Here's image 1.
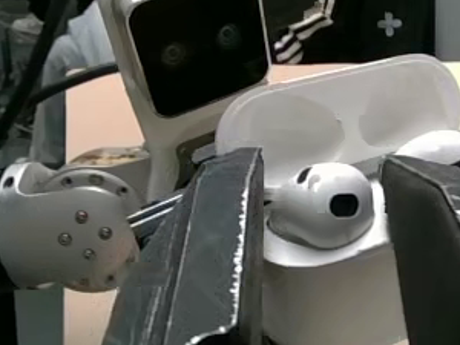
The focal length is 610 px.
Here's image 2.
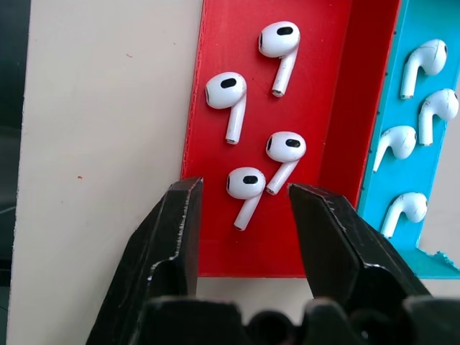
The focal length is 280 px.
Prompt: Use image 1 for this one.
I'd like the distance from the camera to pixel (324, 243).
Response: approximately 5.1 in

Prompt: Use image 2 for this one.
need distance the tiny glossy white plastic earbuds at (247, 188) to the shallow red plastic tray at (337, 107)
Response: approximately 2.4 in

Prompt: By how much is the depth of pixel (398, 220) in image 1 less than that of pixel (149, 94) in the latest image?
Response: 1.5 in

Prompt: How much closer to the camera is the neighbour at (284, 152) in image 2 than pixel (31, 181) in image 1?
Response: 5.3 in

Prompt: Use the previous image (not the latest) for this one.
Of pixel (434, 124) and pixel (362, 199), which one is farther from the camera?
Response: pixel (434, 124)

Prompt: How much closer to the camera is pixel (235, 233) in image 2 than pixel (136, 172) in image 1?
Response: 4.5 in

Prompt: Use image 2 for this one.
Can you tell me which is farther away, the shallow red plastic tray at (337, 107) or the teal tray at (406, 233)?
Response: the teal tray

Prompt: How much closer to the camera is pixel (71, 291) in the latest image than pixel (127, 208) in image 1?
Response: 4.9 in

